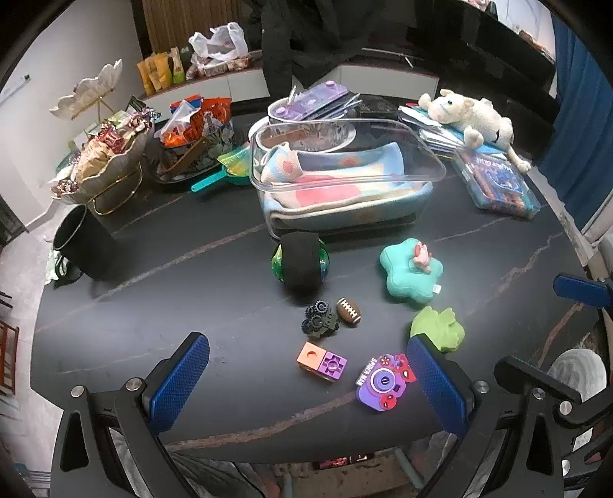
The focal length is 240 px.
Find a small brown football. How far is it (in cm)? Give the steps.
Pixel: (348, 310)
Endpoints: (336, 305), (361, 317)
Size in pixels = sqrt((361 - 336)**2 + (317 - 305)**2) = 28 px
Actual size ~ 2.8 cm
Depth = focal length * actual size / size in pixels = 240 * 2.8 / 28 = 24.0 cm
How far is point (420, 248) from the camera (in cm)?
24.4
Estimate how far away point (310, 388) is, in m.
0.213
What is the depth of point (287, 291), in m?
0.266
